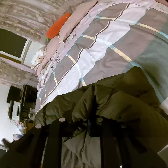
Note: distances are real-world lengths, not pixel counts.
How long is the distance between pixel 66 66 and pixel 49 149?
1.724ft

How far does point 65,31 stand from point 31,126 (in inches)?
66.99

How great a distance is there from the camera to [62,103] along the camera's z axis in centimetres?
22.4

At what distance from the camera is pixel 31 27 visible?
808mm

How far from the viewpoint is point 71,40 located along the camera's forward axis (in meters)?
0.651

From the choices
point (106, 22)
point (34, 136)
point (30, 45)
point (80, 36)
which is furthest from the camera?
point (30, 45)

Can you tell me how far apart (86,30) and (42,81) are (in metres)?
0.804

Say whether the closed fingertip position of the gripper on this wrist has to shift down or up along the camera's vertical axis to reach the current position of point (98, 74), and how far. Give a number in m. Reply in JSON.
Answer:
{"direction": "up", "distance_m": 0.074}

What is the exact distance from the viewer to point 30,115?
1.314 metres

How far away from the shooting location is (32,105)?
1666mm

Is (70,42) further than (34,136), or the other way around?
(70,42)

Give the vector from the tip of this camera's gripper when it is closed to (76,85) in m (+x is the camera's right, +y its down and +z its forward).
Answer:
(-0.034, -0.032, 0.256)

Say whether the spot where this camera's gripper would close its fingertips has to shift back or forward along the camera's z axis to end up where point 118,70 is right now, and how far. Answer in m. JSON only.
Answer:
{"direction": "forward", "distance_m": 0.118}

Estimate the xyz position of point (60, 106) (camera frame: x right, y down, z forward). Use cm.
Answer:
(-6.7, 6.4, 21.7)

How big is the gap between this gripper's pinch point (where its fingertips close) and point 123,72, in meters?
0.181

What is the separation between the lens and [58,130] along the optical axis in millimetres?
60

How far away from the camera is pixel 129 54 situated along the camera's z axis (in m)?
0.228

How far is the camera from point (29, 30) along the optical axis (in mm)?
830

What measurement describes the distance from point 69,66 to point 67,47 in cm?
25.7

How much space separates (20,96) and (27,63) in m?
0.959

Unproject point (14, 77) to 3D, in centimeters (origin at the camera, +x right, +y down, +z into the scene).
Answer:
(-150.3, -13.4, 124.6)

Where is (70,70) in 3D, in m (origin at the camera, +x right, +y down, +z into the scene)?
(-0.083, -0.080, 0.474)

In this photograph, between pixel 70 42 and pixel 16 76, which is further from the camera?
pixel 16 76

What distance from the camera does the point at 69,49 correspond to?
1.979 ft

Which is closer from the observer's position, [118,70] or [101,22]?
[118,70]

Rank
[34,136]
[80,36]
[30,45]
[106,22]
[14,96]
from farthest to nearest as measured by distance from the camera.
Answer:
[14,96]
[30,45]
[80,36]
[106,22]
[34,136]

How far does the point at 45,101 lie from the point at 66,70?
347 millimetres
